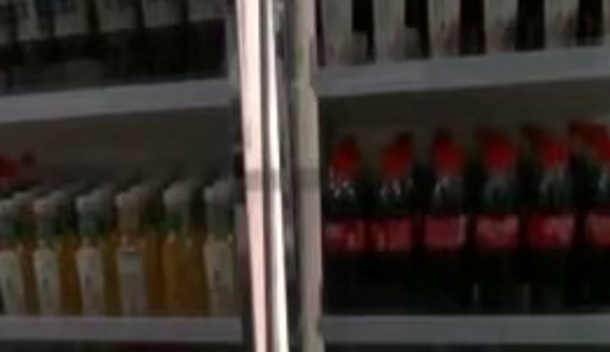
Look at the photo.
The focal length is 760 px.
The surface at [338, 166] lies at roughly 45 inches from the camera.
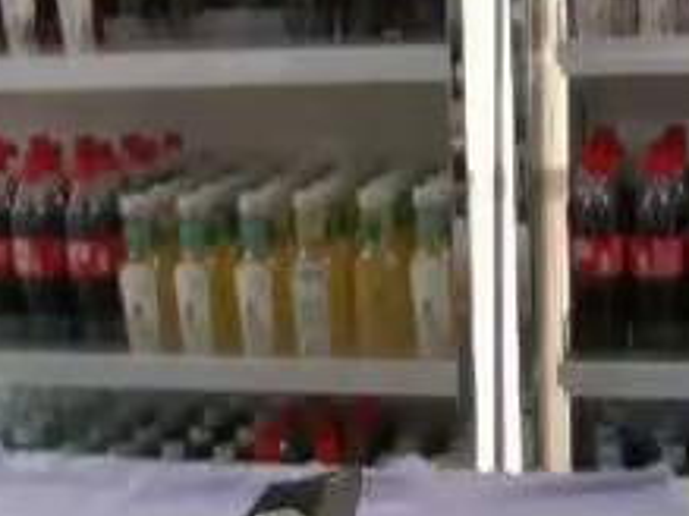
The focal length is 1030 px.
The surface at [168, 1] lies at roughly 50 inches from the camera.
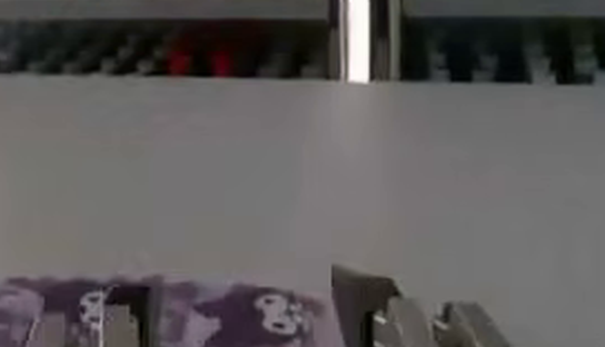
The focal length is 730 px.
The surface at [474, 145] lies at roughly 19 inches from the camera.
